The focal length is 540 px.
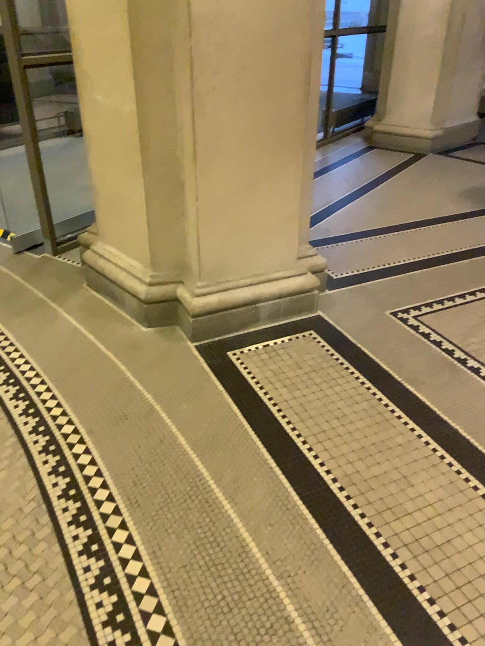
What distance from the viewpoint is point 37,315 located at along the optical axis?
285 centimetres

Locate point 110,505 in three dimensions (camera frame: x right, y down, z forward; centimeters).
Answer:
(-43, 60, 177)

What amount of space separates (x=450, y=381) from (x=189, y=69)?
1.72m

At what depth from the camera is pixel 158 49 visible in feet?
7.14

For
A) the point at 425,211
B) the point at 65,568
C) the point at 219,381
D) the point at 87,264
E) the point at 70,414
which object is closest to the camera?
the point at 65,568

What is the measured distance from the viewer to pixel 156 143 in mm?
2372

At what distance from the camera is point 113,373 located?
7.82 feet

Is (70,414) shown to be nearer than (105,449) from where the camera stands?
No

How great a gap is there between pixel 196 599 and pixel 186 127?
1794mm

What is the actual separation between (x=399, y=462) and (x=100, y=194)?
1.98 meters

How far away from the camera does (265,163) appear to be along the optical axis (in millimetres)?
2432

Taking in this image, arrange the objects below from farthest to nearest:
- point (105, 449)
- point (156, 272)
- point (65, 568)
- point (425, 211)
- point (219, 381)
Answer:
point (425, 211) → point (156, 272) → point (219, 381) → point (105, 449) → point (65, 568)

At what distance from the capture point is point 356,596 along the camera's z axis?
1.50 m

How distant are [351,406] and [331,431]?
0.19m

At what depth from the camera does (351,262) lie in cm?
344

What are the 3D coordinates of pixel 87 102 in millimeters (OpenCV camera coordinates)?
(-760, -1084, 2626)

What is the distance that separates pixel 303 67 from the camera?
7.51 ft

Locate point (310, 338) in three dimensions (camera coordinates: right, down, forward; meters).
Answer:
(0.34, 0.07, 2.65)

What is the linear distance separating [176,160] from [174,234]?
0.36m

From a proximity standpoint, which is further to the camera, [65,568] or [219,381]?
[219,381]

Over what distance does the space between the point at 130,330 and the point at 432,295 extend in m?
1.69

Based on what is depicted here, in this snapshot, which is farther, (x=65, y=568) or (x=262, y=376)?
(x=262, y=376)

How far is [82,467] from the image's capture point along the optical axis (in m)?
1.91
